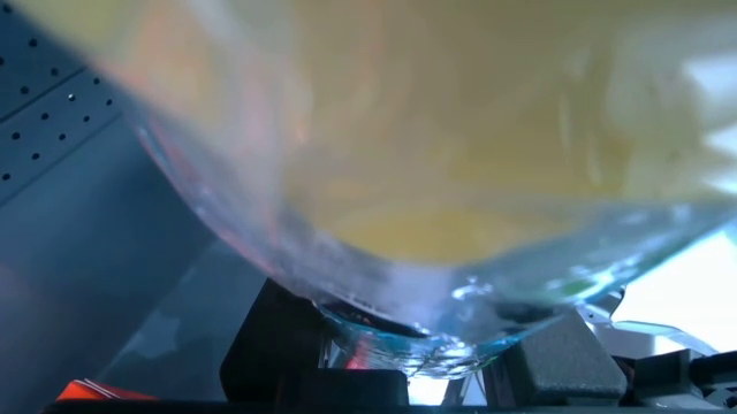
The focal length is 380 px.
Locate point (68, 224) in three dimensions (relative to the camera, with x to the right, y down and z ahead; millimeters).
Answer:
(-218, 10, 279)

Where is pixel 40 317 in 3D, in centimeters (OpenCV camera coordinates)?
(-21.2, 6.9, 24.8)

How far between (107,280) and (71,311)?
2.7 cm

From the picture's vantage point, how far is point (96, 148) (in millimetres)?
309

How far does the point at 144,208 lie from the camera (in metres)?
0.302

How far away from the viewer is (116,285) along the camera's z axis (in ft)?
0.883

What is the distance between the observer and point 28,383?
23.0 cm

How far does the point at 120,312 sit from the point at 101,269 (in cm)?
3.6

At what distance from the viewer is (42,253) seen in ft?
0.877

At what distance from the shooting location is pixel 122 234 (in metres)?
0.287

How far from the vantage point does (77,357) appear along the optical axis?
24.2 centimetres

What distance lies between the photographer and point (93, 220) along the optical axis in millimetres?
286

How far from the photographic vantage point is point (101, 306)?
260 mm

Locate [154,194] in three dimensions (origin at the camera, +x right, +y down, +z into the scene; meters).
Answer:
(-0.174, -0.013, 0.312)
